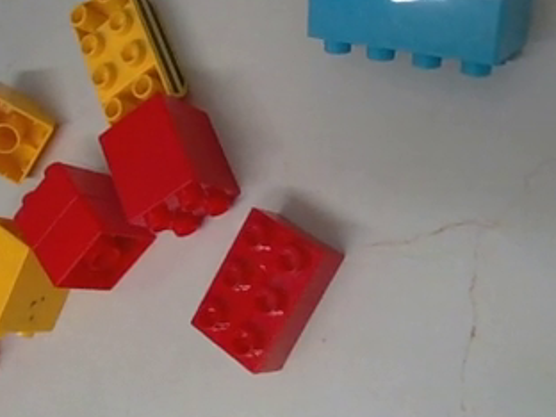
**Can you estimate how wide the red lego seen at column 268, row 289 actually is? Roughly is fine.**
0.03 metres.

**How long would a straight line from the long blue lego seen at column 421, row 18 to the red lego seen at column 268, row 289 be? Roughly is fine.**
0.10 metres.

